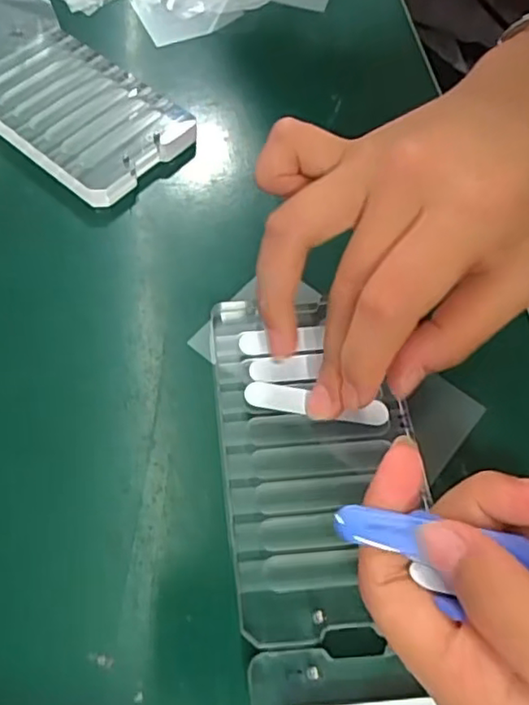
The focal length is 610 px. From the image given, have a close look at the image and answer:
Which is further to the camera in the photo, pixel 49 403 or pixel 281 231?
pixel 49 403

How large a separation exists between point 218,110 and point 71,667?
10.09 inches

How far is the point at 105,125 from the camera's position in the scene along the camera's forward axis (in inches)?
11.45

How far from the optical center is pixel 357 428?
226 mm

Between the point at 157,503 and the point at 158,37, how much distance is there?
263 millimetres

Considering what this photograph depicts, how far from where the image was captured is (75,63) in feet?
1.016

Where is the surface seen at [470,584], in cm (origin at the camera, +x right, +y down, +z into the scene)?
(4.7, 5.4, 15.1)

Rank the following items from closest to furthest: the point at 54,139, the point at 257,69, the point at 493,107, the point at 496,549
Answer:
the point at 496,549, the point at 493,107, the point at 54,139, the point at 257,69

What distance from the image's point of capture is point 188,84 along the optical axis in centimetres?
31.5

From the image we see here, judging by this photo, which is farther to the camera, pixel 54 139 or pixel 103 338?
pixel 54 139

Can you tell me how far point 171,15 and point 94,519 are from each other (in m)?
0.290

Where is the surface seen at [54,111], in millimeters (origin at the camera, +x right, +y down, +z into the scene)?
(-105, -119, 291)

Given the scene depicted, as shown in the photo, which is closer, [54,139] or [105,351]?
[105,351]

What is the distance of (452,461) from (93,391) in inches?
5.42

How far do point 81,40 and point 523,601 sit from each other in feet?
1.069

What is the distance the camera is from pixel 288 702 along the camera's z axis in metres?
0.184

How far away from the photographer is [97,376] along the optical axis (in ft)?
0.786

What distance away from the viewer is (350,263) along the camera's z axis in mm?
200

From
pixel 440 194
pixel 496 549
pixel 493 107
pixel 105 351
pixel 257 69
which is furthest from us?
pixel 257 69

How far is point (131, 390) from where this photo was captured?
0.781ft

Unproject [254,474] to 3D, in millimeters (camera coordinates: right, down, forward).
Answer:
(-4, 42, 216)

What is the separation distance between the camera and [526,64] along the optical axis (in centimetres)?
23.9

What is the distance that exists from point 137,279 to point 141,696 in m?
0.157
